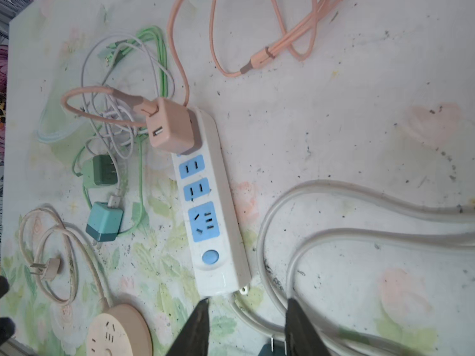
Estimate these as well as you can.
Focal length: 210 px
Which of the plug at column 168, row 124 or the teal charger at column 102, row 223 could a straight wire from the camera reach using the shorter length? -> the plug
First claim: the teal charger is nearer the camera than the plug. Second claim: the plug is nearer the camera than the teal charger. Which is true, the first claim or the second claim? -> the second claim
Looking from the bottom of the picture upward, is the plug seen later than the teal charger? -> yes
